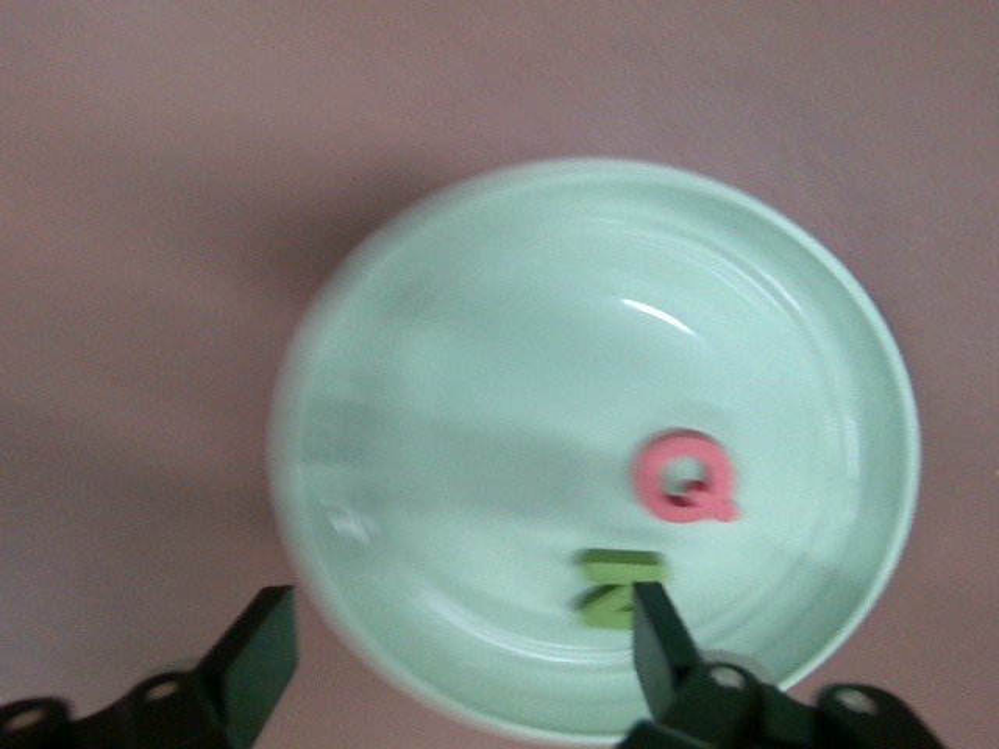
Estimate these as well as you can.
Along the approach axis only, how far from the fingertips to the mint green plate at column 556, row 312? No need to be exact. Tell me briefly.
About 4 centimetres along the axis.
In the image, to point at the mint green plate at column 556, row 312, up or down for the end effector? Tell me briefly.
Up, toward the mint green plate at column 556, row 312.
In which lateral direction, left or right, does the mint green plate at column 556, row 312 sit relative to the gripper? Tell me briefly.
That's right.
